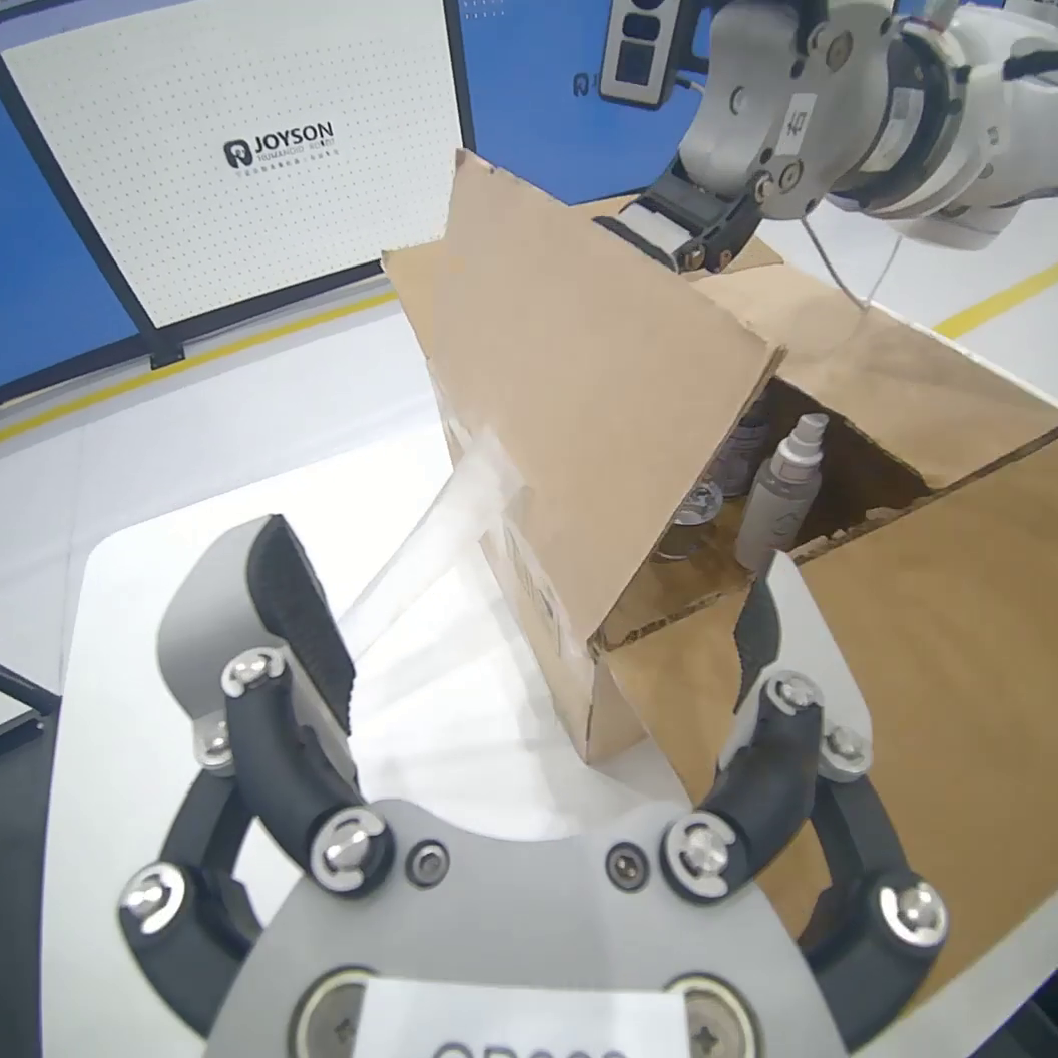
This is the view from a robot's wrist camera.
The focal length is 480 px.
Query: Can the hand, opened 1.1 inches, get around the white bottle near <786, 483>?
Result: No
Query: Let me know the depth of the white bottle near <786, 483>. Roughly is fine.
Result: 12 inches, roughly.
